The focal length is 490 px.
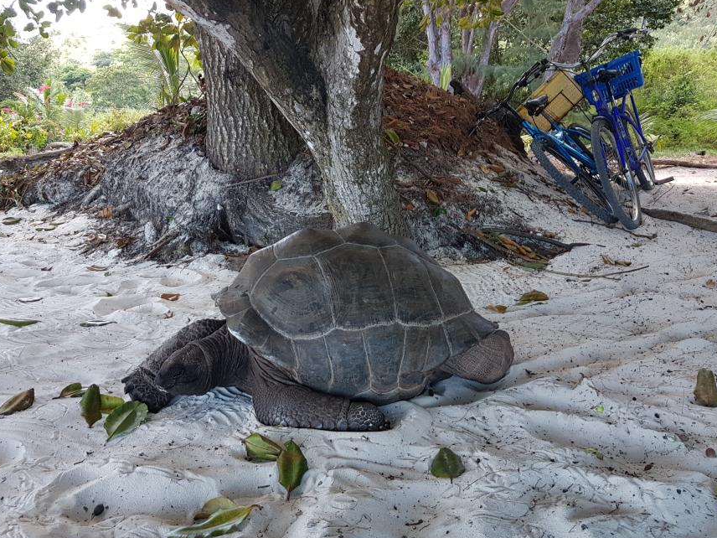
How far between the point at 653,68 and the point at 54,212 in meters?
24.4

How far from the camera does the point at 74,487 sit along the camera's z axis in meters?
1.80

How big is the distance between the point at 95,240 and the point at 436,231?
3.39 m

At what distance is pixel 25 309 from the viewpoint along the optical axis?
342cm

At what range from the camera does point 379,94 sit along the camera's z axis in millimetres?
3373

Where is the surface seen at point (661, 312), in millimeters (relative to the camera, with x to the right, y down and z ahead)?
(1943, 279, 3208)

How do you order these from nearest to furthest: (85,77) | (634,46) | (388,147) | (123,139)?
(388,147)
(123,139)
(634,46)
(85,77)

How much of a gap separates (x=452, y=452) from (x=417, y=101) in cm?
494

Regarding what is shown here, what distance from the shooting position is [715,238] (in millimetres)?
4730

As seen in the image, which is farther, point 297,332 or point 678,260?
point 678,260

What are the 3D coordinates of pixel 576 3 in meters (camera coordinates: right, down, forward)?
(5.72, -6.97, 12.73)

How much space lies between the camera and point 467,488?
70.1 inches

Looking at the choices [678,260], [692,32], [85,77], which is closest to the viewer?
[678,260]

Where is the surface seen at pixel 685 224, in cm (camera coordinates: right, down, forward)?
(337, -47, 512)

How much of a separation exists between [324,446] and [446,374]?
2.55 feet

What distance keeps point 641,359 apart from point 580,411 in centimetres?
68

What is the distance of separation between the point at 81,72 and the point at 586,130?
1546 inches

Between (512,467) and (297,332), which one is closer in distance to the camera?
(512,467)

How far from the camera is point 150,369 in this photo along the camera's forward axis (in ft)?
7.76

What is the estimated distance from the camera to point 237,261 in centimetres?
430

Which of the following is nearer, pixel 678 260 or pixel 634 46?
pixel 678 260

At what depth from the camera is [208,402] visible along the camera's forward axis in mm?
2466

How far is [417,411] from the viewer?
89.7 inches
